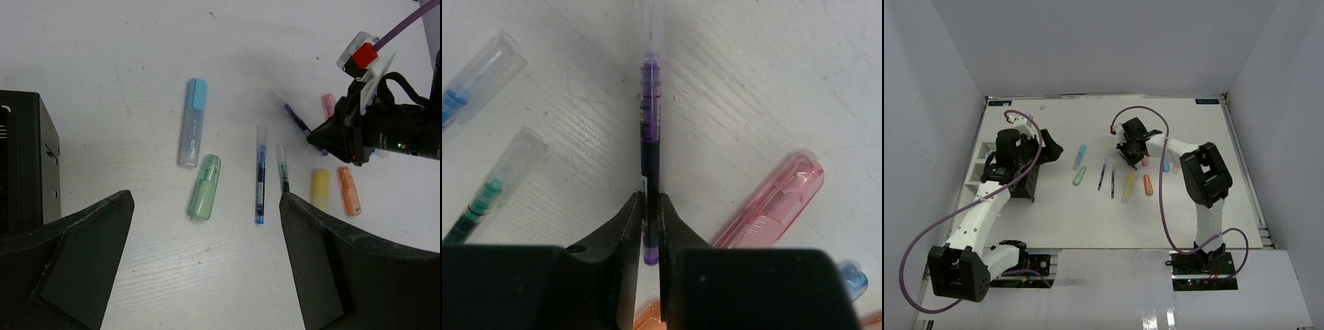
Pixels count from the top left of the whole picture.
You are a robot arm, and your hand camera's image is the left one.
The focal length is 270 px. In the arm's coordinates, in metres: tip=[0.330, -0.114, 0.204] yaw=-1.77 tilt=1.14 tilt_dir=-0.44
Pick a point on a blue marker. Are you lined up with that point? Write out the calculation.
Blue marker: at (193, 123)
Spot straight below the gripper: (138, 209)
Offset right in the picture ≈ 0.059 m
Offset up in the picture ≈ 0.108 m
Picture right, in the arm's axes = (cos(yaw), sin(yaw)) = (cos(-1.77), sin(-1.77)) = (-0.198, -0.980)
Picture up, in the arm's axes = (-sin(yaw), cos(yaw)) = (0.980, -0.198)
Move = offset right × picture right + offset up × picture up = 0.059 × (-0.198, -0.980) + 0.108 × (0.980, -0.198) = (0.094, -0.079) m
New position = tip + move = (0.330, -0.114) + (0.094, -0.079) = (0.424, -0.193) m
Length of the move = √(0.094² + (-0.079)²) = 0.123 m
Lined up (within 0.02 m)? 0.123 ≥ 0.02, so no
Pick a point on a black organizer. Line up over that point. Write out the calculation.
Black organizer: at (20, 166)
Spot straight below the gripper: (138, 209)
Offset right in the picture ≈ -0.096 m
Offset up in the picture ≈ 0.019 m
Picture right, in the arm's axes = (cos(yaw), sin(yaw)) = (cos(-1.77), sin(-1.77)) = (-0.198, -0.980)
Picture up, in the arm's axes = (-sin(yaw), cos(yaw)) = (0.980, -0.198)
Move = offset right × picture right + offset up × picture up = -0.096 × (-0.198, -0.980) + 0.019 × (0.980, -0.198) = (0.038, 0.090) m
New position = tip + move = (0.330, -0.114) + (0.038, 0.090) = (0.368, -0.024) m
Length of the move = √(0.038² + 0.090²) = 0.098 m
Lined up to begin with (within 0.02 m)? 0.098 ≥ 0.02, so no
